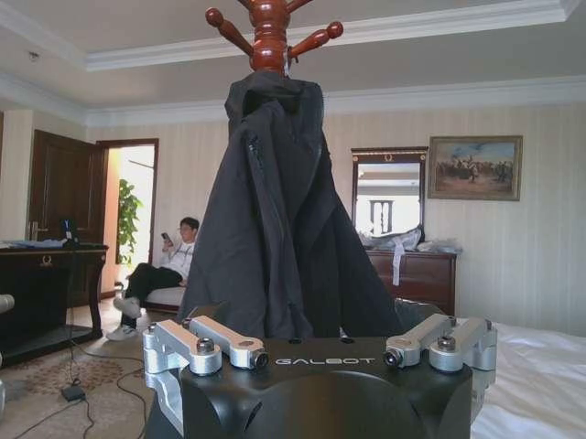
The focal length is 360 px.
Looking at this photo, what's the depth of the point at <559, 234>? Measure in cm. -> About 326 cm
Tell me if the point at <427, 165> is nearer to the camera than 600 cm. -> Yes
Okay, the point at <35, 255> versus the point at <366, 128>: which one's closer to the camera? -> The point at <35, 255>
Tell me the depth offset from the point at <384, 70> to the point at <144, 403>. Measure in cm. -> About -128 cm
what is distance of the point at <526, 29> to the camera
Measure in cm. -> About 258 cm
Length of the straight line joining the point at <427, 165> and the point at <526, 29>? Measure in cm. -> About 133 cm
